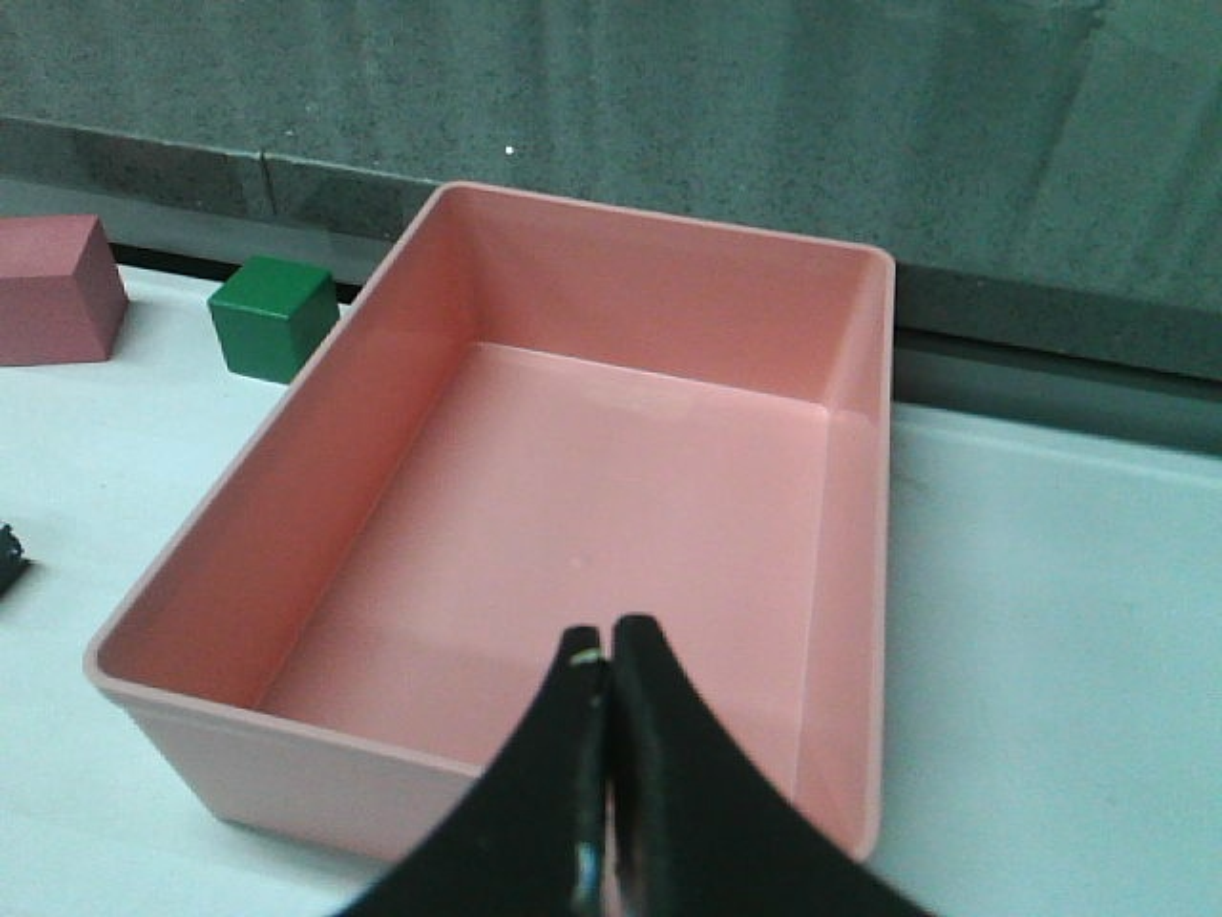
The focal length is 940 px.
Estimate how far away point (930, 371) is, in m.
0.541
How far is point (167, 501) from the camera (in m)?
0.469
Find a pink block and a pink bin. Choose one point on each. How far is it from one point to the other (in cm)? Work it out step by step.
Pink block: at (62, 287), depth: about 50.7 cm
Pink bin: at (579, 411), depth: about 52.7 cm
Difference in the image plane: about 28.4 cm
Depth difference = 52.7 - 50.7 = 2.0 cm
Total distance = sqrt(difference in the image plane^2 + depth difference^2) = sqrt(28.4^2 + 2.0^2) = 28.5 cm
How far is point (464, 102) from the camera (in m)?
0.596
